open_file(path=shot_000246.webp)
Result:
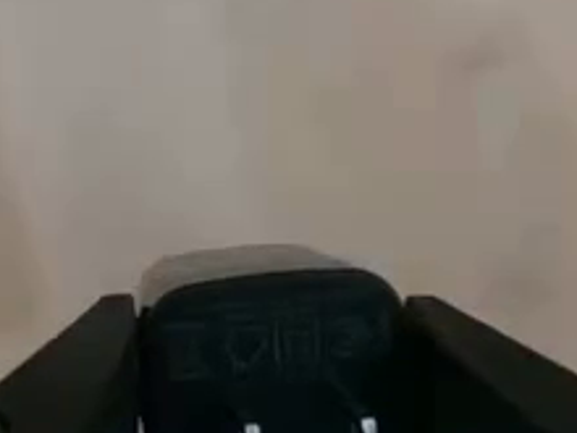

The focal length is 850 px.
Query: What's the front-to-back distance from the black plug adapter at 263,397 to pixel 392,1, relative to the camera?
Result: Close to 8.6 cm.
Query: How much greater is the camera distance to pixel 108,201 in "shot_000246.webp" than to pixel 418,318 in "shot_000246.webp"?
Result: by 6.4 cm
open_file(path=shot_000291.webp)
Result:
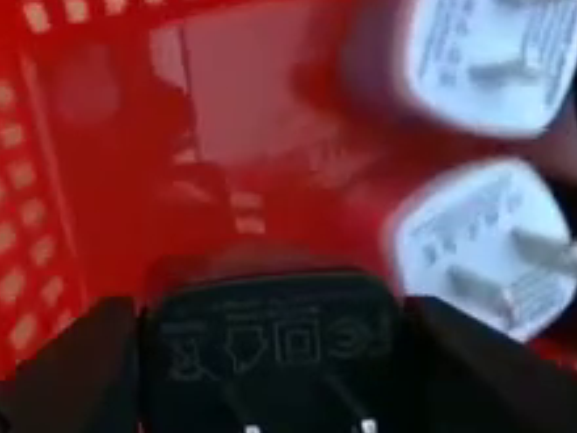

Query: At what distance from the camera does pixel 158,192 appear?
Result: 16.1 cm, roughly.
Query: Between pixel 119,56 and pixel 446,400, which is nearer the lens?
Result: I'd say pixel 446,400.
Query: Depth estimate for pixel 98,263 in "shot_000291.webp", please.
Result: I'd say 16.0 cm.
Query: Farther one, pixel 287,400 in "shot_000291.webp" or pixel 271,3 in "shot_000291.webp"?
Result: That would be pixel 271,3 in "shot_000291.webp".
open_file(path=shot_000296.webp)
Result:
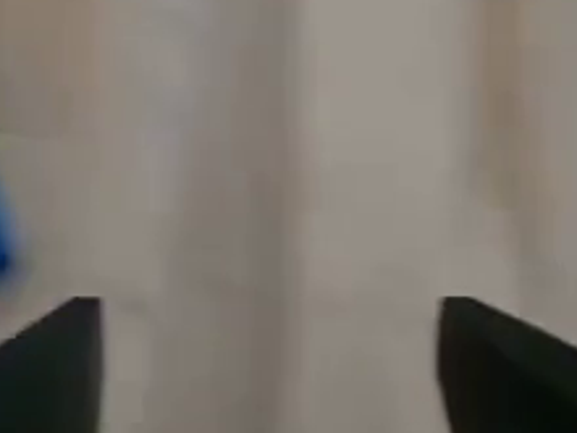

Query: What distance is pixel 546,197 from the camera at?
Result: It's about 17.5 cm away.
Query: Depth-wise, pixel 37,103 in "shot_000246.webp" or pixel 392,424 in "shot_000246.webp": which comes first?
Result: Pretty sure it's pixel 392,424 in "shot_000246.webp".
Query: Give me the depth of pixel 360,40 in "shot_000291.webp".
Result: Approximately 15.8 cm.
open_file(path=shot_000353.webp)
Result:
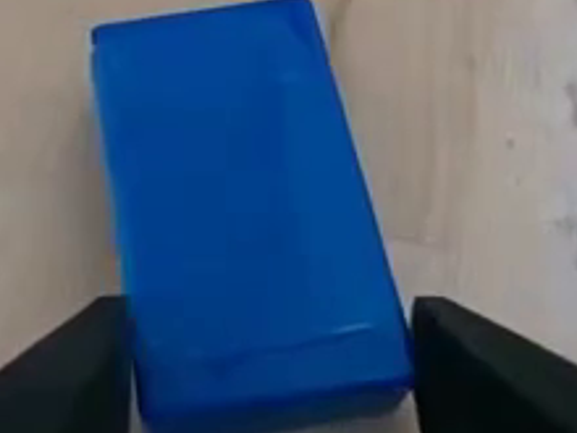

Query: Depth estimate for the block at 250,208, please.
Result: The camera is 10.7 cm from the block at 250,208.
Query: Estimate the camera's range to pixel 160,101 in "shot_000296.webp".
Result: The camera is 17.6 cm from pixel 160,101 in "shot_000296.webp".
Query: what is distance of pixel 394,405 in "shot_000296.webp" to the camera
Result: Its depth is about 15.6 cm.
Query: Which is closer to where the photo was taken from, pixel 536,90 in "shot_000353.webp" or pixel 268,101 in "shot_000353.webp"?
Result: Pixel 268,101 in "shot_000353.webp".
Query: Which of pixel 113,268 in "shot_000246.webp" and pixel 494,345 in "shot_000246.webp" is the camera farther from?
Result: Pixel 113,268 in "shot_000246.webp" is further away.
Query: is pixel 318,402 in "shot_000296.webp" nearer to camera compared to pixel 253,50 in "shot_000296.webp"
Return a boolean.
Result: true
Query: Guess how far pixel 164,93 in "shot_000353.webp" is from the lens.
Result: Depth: 11.4 cm.
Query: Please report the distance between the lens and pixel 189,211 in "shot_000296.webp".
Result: That's 16.7 cm.
